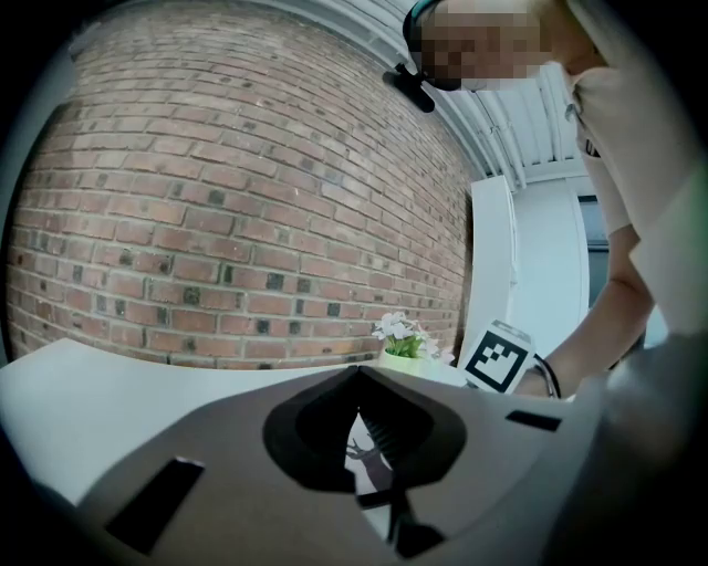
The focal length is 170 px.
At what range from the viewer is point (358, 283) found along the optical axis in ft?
1.781

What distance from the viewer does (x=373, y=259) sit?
1.872 feet

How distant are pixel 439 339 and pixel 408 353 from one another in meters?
0.606

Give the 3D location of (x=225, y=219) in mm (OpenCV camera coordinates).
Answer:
(-301, -153, 320)

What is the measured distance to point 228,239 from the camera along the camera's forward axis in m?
0.329

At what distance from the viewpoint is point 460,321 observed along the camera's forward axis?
1045 millimetres

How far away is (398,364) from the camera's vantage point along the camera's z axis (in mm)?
406

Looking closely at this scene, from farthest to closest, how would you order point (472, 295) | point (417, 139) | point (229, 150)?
1. point (472, 295)
2. point (417, 139)
3. point (229, 150)

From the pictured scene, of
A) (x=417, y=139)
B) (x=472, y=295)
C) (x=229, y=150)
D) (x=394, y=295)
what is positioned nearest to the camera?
(x=229, y=150)

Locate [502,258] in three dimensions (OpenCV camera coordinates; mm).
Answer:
(913, -159, 810)

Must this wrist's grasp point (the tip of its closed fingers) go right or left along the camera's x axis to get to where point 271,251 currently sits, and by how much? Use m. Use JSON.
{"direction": "left", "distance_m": 0.212}

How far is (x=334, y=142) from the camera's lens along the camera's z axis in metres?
0.457

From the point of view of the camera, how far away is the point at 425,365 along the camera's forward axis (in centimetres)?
41.1

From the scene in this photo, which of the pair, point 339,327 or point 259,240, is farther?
point 339,327

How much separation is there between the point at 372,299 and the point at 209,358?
0.509 meters

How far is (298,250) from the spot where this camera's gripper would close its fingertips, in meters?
0.381

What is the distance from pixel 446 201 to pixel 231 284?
111.3cm

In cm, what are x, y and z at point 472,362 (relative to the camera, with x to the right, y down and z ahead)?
(13.0, 8.5, 14.8)

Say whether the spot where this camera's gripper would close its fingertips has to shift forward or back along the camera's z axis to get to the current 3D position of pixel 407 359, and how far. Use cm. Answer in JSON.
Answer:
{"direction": "forward", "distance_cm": 29.4}

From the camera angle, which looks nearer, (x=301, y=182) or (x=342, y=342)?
(x=301, y=182)

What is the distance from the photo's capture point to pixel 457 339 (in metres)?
1.042

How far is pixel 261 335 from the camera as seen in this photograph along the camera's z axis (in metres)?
0.381

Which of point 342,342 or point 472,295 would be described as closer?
point 342,342

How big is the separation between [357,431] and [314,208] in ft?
1.726

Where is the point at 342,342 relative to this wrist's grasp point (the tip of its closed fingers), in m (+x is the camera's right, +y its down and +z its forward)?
(-0.043, 0.134, 0.407)

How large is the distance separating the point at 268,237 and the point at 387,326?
401 mm

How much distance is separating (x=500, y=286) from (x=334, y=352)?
1009mm
